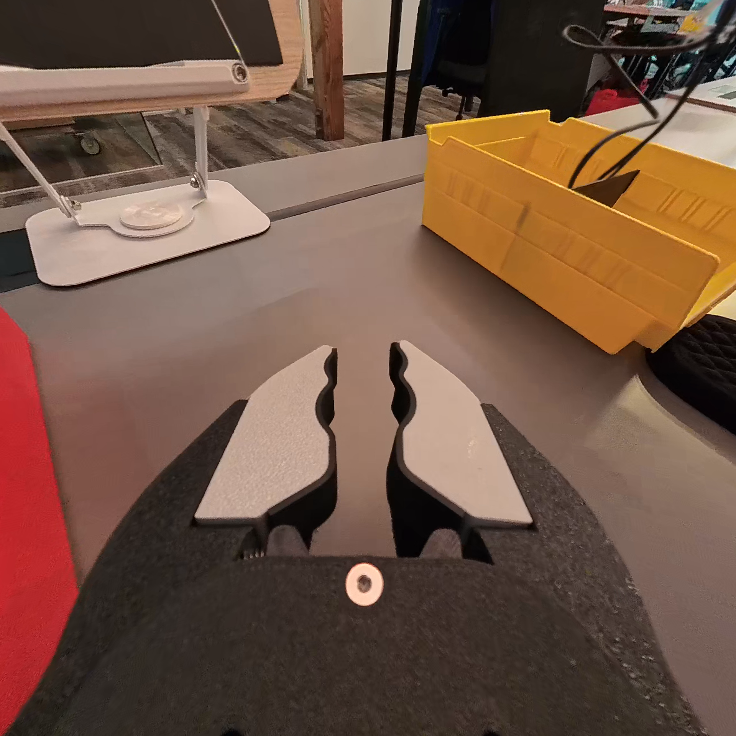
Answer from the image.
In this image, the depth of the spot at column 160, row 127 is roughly 268.9 centimeters.
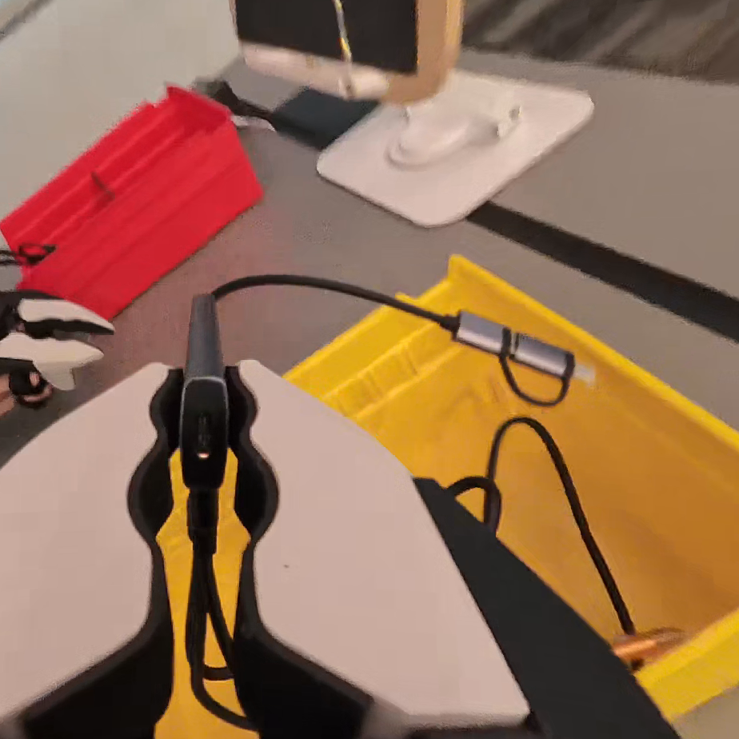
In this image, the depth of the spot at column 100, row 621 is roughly 6.7 centimeters.
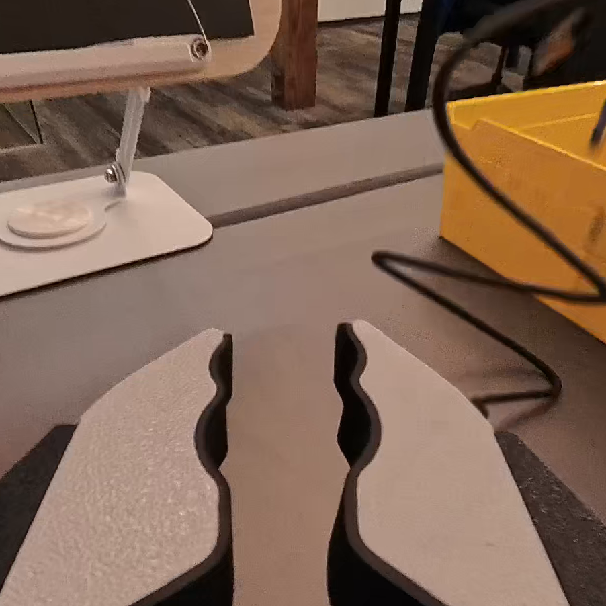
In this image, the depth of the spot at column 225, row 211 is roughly 49.0 centimeters.
